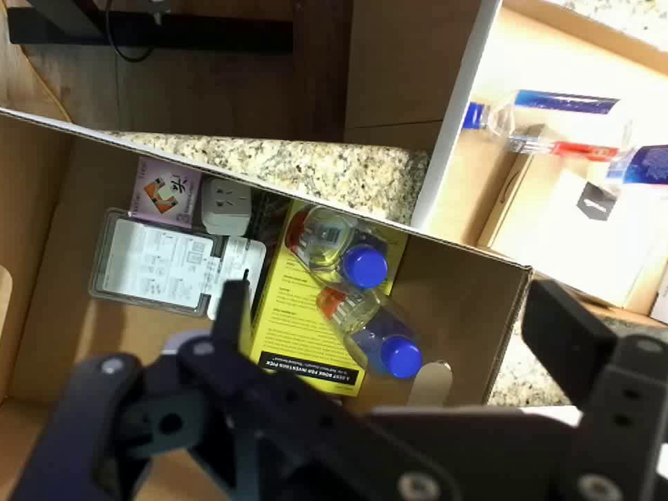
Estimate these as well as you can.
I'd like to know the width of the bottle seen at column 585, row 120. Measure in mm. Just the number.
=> 68
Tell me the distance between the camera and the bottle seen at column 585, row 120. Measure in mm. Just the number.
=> 606
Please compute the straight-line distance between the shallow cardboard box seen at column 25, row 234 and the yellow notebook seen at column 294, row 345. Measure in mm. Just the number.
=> 296
